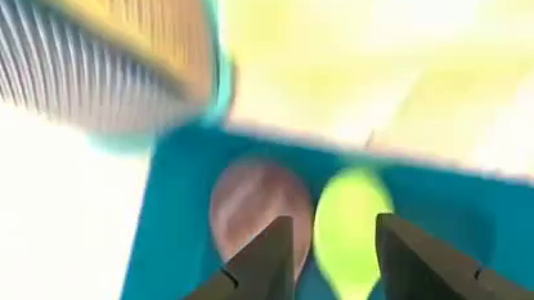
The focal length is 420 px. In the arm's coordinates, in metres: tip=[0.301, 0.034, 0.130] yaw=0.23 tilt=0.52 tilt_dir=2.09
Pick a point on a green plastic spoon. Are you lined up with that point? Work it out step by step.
Green plastic spoon: at (350, 223)
Where the gripper would land: (347, 223)
Error right in the image ≈ 0.001 m
Error up in the image ≈ 0.000 m
Image right, in the arm's axes = (cos(yaw), sin(yaw)) = (cos(0.23), sin(0.23)) = (0.974, 0.228)
Image up, in the arm's axes = (-sin(yaw), cos(yaw)) = (-0.228, 0.974)
Move = error right × image right + error up × image up = 0.001 × (0.974, 0.228) + 0.000 × (-0.228, 0.974) = (0.001, 0.000) m
Target = tip + move = (0.301, 0.034) + (0.001, 0.000) = (0.302, 0.034) m
Distance to move = √(0.001² + 0.000²) = 0.001 m
Lined up (within 0.02 m)? 0.001 < 0.02, so yes
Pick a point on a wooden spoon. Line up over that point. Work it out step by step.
Wooden spoon: at (254, 206)
Where the gripper would land: (347, 223)
Error right in the image ≈ -0.052 m
Error up in the image ≈ 0.009 m
Image right, in the arm's axes = (cos(yaw), sin(yaw)) = (cos(0.23), sin(0.23)) = (0.974, 0.228)
Image up, in the arm's axes = (-sin(yaw), cos(yaw)) = (-0.228, 0.974)
Move = error right × image right + error up × image up = -0.052 × (0.974, 0.228) + 0.009 × (-0.228, 0.974) = (-0.053, -0.003) m
Target = tip + move = (0.301, 0.034) + (-0.053, -0.003) = (0.248, 0.031) m
Distance to move = √((-0.053)² + (-0.003)²) = 0.053 m
Lined up already (within 0.02 m)? 0.053 ≥ 0.02, so no
